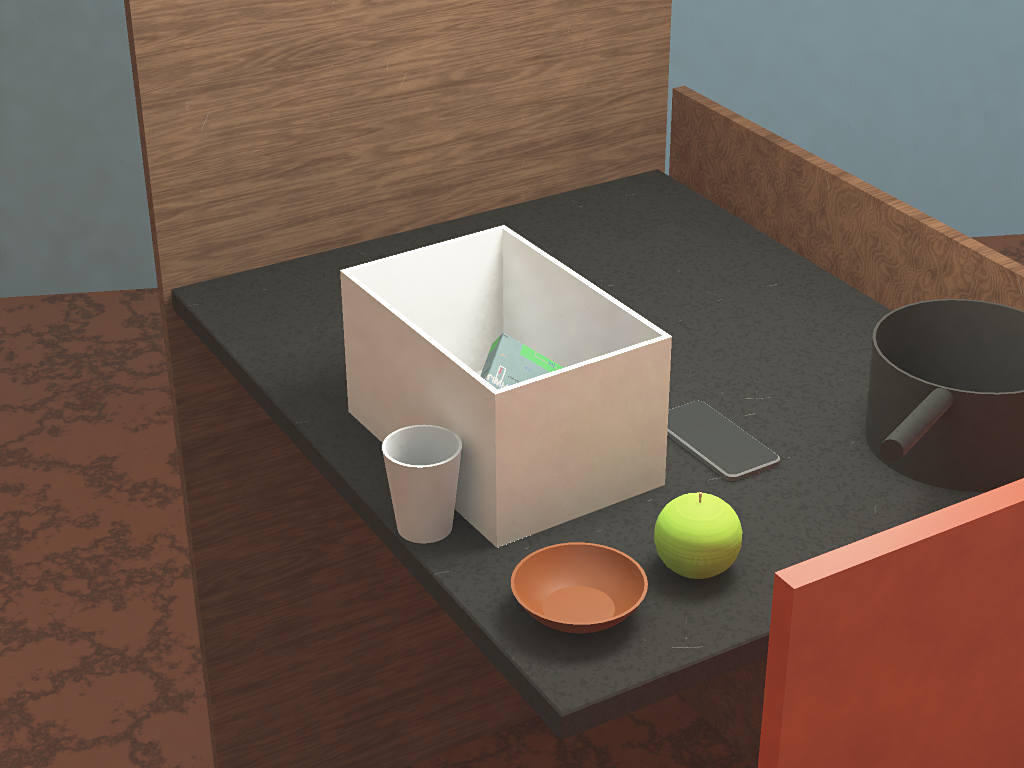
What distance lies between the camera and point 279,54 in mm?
2100

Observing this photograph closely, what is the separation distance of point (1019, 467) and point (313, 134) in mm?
936

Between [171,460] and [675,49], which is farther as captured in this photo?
[675,49]

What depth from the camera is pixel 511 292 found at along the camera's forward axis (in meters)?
1.935

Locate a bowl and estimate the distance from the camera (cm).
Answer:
[579,586], 163.2 cm

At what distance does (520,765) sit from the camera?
108.14 inches

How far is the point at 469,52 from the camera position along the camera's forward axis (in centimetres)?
223.4

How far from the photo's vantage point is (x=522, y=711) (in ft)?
9.266

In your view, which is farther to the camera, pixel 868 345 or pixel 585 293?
pixel 868 345

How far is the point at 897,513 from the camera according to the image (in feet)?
5.707

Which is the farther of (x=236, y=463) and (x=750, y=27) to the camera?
(x=750, y=27)

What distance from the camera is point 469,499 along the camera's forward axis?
67.51 inches

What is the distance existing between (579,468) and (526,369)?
0.363 feet

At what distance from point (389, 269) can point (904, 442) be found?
57.4 centimetres

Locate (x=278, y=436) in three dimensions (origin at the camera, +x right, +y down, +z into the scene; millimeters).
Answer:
(-309, 69, 2344)

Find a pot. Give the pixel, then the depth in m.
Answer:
[963,421], 1.732 m

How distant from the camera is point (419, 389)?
174.2 cm

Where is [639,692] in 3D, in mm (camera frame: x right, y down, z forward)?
(110, 265, 1523)

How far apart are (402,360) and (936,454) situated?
1.766 feet
